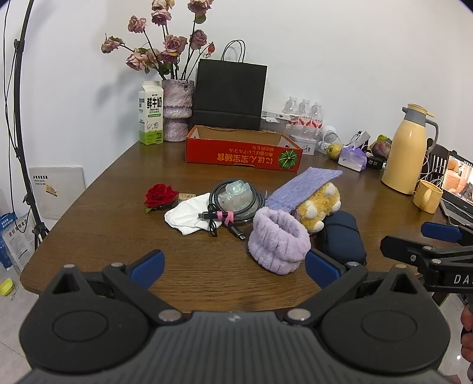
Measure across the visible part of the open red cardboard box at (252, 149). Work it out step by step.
Physical size ~ 32.8 cm
Endpoints: (185, 143), (301, 154)
Size in the image = sqrt((301 - 185)**2 + (154 - 143)**2) = 117 px
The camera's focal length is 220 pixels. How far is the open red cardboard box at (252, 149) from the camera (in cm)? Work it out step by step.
Distance = focal length * physical size / size in the image = 220 * 32.8 / 117 = 61.7 cm
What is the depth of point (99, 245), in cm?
26.8
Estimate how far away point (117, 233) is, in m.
0.300
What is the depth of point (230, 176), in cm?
54.7
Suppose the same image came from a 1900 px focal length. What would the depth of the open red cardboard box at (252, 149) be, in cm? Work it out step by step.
Distance = focal length * physical size / size in the image = 1900 * 32.8 / 117 = 532.6 cm
